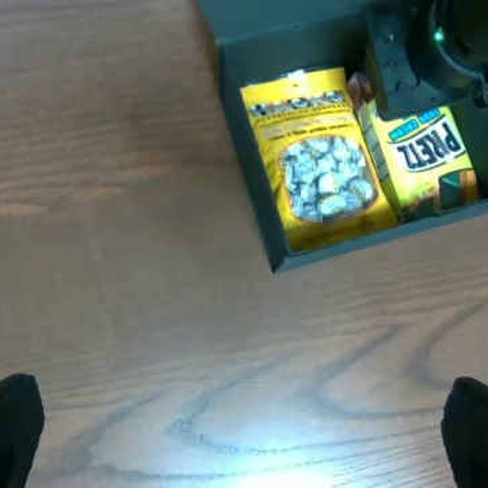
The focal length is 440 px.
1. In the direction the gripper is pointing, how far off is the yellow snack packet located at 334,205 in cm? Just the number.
27.9
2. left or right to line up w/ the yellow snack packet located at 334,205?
right
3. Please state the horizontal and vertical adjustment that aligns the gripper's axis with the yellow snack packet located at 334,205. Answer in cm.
right by 8.0, then down by 6.2
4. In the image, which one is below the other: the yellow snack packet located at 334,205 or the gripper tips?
the gripper tips
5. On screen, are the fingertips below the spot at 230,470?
no
